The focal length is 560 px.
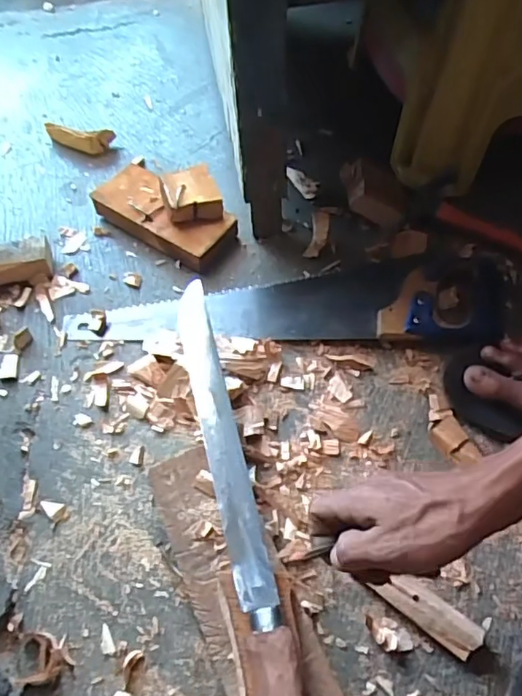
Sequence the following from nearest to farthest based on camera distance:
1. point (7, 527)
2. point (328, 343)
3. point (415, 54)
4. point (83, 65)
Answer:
point (7, 527) → point (328, 343) → point (415, 54) → point (83, 65)

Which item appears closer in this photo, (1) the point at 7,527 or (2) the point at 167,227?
(1) the point at 7,527

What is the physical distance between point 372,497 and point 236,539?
0.125m

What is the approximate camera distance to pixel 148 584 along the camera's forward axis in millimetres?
495

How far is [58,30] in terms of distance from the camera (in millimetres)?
915

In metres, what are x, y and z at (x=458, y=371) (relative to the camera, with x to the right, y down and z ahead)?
(0.203, 0.024, 0.573)

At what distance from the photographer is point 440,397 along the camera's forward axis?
0.580 m

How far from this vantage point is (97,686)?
454mm

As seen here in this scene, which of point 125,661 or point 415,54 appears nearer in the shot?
point 125,661

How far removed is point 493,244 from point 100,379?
1.600 ft

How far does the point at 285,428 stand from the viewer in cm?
57.1

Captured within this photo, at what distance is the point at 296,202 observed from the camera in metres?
0.723

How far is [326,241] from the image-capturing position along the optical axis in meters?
0.682

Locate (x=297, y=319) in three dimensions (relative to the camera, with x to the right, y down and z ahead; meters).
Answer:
(0.041, -0.032, 0.624)

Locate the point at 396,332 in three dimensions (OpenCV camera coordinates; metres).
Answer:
(0.148, -0.017, 0.604)

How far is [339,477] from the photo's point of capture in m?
0.542

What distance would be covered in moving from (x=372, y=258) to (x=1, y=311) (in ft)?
1.438

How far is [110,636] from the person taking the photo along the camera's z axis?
1.552 feet

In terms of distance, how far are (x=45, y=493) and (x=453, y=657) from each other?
392 mm

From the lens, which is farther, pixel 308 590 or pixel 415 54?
pixel 415 54

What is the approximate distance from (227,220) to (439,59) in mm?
326

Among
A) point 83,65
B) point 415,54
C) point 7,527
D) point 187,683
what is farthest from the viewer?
point 83,65

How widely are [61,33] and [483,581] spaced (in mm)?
985
